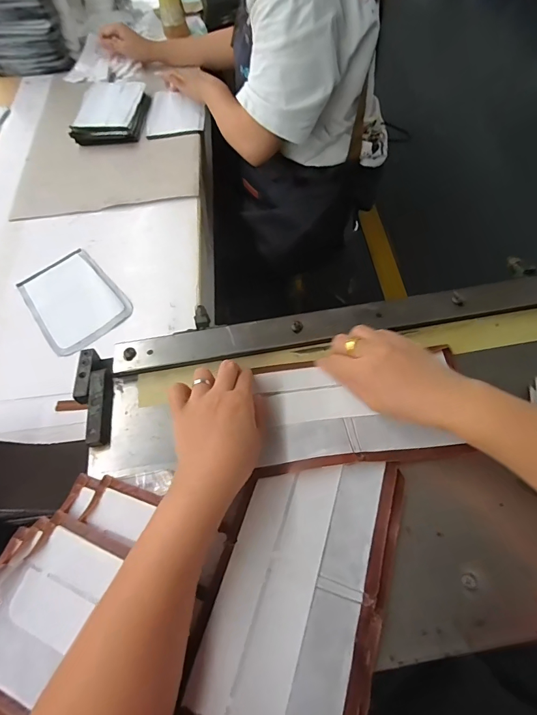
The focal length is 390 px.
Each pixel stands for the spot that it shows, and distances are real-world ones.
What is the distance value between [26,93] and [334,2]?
0.79 meters

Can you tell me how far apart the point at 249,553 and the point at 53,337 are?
46.4 cm

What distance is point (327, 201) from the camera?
33.99 inches

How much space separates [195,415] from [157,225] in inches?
20.27

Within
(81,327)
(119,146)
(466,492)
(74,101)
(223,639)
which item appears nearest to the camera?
(223,639)

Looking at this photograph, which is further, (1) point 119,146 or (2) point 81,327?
(1) point 119,146

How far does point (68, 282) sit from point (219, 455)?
19.76 inches

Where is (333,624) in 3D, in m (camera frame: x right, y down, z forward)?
(0.048, 0.199, 0.288)

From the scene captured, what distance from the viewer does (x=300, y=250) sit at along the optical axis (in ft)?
3.06

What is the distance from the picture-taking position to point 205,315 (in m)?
0.45

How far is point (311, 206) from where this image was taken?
866 mm

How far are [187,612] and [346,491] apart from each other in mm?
156

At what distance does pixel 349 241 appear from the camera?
97.0 centimetres

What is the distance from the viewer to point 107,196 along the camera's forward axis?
75.6 centimetres

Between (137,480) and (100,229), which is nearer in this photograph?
(137,480)

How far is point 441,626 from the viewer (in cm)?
29.5

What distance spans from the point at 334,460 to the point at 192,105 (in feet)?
2.86

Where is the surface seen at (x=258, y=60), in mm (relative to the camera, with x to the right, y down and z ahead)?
(-16, -464, 601)

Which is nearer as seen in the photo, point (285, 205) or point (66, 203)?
point (66, 203)

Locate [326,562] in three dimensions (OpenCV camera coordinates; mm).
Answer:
(47, 165, 311)

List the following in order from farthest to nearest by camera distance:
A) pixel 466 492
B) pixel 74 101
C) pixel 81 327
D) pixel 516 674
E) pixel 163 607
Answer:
pixel 74 101
pixel 81 327
pixel 516 674
pixel 466 492
pixel 163 607

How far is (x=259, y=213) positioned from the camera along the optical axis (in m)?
0.88

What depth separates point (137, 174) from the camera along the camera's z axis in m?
0.78
